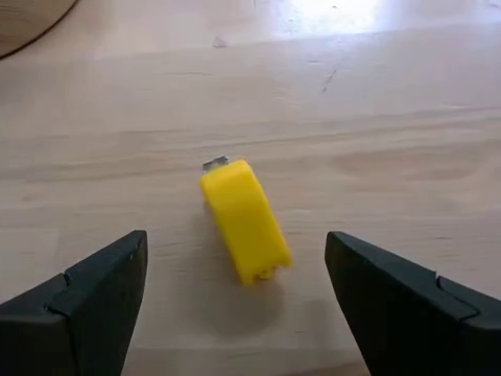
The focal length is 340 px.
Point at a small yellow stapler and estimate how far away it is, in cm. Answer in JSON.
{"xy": [245, 221], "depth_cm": 10.7}
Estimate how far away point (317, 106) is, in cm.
14.7
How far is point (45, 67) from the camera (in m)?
0.174
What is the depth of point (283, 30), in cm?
16.7
